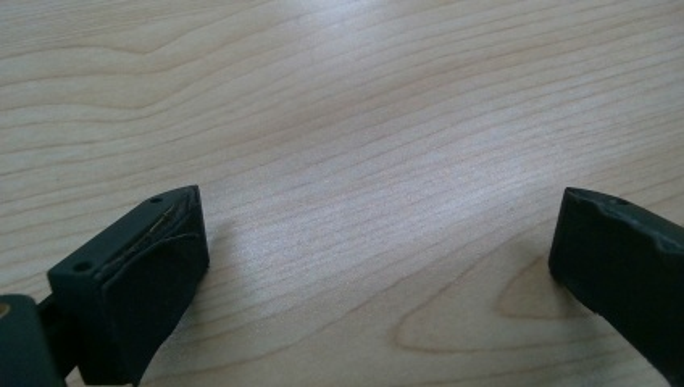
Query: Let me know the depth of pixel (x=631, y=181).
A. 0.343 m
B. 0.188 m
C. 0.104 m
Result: C. 0.104 m
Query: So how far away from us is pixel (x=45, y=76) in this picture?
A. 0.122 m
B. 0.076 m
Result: A. 0.122 m
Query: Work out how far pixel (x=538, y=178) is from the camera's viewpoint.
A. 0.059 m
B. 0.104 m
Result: B. 0.104 m
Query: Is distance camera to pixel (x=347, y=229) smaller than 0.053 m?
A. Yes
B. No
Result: B. No
